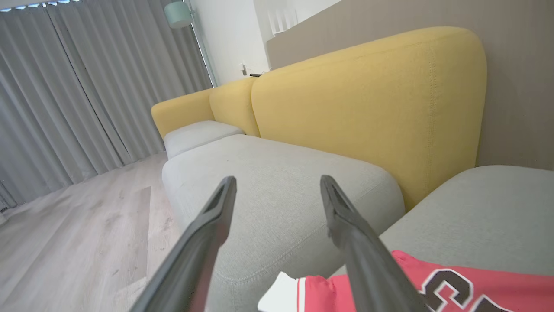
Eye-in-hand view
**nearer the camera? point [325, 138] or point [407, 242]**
point [407, 242]

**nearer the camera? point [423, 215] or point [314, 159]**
point [423, 215]

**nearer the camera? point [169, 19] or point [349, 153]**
point [349, 153]

